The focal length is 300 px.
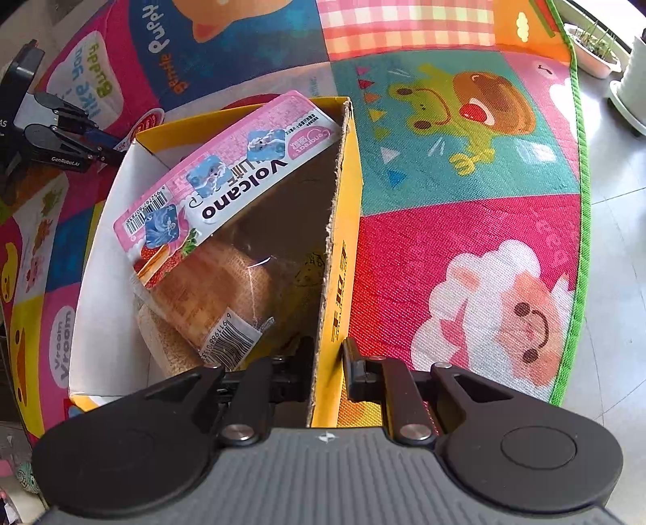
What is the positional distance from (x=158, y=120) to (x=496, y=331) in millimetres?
399

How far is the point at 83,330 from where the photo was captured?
0.140m

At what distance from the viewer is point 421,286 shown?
181mm

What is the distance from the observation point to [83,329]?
14.0cm

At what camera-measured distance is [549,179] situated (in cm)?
18.6

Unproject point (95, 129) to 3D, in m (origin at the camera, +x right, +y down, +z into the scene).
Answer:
(-0.277, -0.171, 0.244)

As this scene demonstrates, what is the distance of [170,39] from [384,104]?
0.798 ft

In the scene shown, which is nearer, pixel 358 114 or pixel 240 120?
pixel 240 120

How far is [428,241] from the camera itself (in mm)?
188

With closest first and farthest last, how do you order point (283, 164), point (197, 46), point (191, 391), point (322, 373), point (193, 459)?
1. point (193, 459)
2. point (191, 391)
3. point (322, 373)
4. point (283, 164)
5. point (197, 46)

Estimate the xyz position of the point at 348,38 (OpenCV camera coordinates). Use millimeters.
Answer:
(23, -245, 242)

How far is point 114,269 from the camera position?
0.543 ft

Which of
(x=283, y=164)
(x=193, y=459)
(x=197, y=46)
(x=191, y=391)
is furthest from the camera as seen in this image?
(x=197, y=46)

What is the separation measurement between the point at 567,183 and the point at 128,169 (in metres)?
0.348

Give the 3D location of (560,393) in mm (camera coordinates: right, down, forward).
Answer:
(158, 83, 141)

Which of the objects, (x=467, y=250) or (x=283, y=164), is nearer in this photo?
(x=283, y=164)

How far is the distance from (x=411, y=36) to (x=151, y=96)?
30.6cm

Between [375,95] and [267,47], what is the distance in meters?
0.132

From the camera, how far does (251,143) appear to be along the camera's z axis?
13.6 centimetres

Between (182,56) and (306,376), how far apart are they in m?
0.340

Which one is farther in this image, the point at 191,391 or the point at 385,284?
the point at 385,284

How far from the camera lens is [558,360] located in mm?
148

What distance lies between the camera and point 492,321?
0.165 metres
